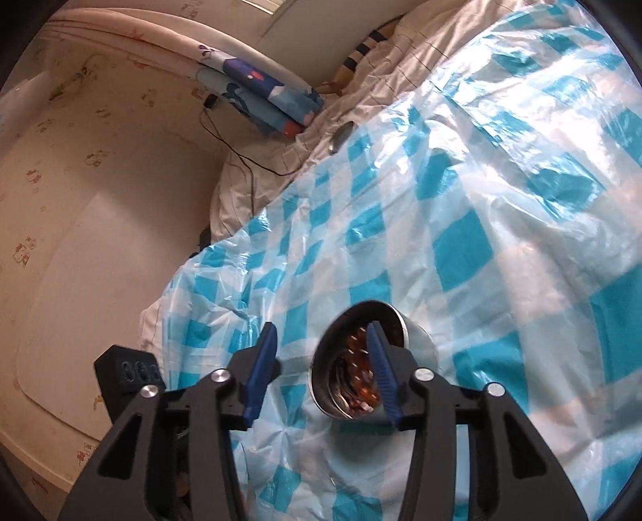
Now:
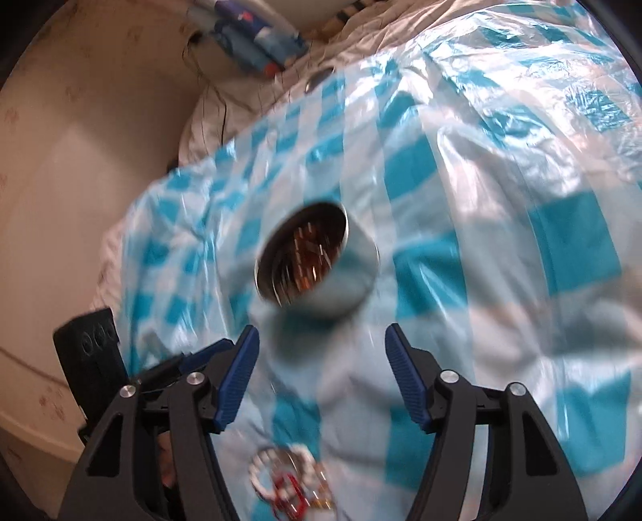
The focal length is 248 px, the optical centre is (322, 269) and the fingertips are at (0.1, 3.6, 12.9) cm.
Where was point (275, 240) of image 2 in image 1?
[326, 340]
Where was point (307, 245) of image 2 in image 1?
[361, 348]
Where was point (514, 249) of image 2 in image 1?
[575, 342]
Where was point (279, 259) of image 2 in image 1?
[332, 359]
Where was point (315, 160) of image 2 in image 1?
[355, 239]
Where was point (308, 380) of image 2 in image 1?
[370, 480]
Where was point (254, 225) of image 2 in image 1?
[300, 312]
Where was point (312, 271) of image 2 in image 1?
[369, 374]
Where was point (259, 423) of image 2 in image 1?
[318, 510]
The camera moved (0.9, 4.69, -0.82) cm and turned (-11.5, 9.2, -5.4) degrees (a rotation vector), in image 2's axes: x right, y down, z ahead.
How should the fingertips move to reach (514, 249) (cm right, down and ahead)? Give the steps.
Same point in image 1: (575, 342)
Lens distortion: too large to triangulate
Estimated depth ≈ 11.4 cm
Right of the camera ≈ 11.4 cm
Down from the camera ≈ -1.1 cm
Offset = (right, down, depth) - fingertips = (11.4, -1.1, 11.4) - (0.1, 3.6, 12.9) = (11.3, -4.7, -1.5) cm
Would closing now pinch that exact spot? no
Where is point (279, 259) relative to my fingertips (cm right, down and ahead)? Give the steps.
Same point in image 1: (332, 359)
Lens distortion: too large to triangulate
Estimated depth ≈ 22.9 cm
Right of the camera = (x - centre x) · depth / focal length = (279 - 322) · 22.9 / 248 = -4.0 cm
Down from the camera = (y - centre y) · depth / focal length = (259 - 269) · 22.9 / 248 = -0.9 cm
Offset = (right, down, depth) - fingertips = (-4.0, -0.9, 22.9) - (0.1, 3.6, 12.9) = (-4.1, -4.5, 10.0) cm
Would closing now pinch that exact spot? no
